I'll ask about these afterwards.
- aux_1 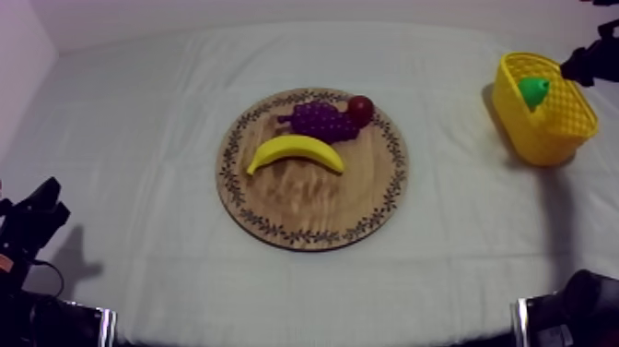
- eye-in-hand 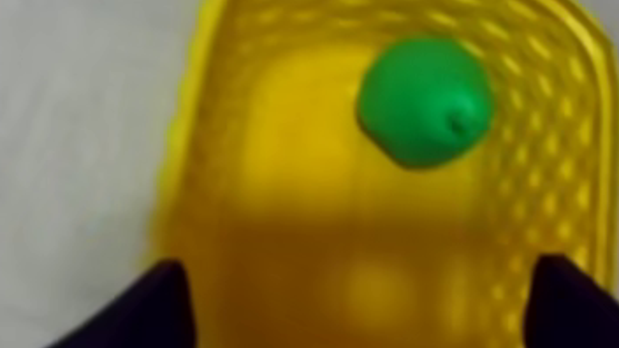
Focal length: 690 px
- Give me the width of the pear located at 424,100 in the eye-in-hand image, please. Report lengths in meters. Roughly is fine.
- 0.06 meters or so.
